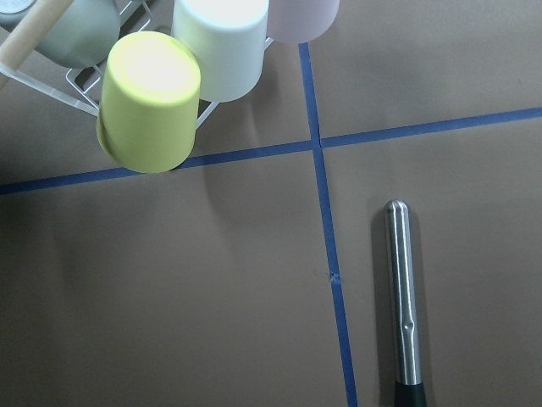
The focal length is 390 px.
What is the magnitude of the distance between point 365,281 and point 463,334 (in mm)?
109

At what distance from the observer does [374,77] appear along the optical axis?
38.8 centimetres

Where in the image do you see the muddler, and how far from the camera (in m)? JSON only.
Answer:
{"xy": [403, 298], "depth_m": 0.372}

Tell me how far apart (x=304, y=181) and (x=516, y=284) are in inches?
9.08

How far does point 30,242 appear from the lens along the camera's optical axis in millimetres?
398

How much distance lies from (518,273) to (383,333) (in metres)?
0.145

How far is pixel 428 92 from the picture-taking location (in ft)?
1.268

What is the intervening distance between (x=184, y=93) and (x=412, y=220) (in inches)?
10.00

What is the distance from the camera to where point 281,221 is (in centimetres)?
39.1

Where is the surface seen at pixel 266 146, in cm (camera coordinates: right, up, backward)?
(-0.5, 5.9, -39.1)

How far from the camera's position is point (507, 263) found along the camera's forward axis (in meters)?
0.385

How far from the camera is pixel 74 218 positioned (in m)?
0.397

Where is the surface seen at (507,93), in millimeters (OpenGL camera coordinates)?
(231, 110, -384)

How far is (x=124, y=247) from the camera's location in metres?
0.395

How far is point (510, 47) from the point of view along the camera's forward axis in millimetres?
384
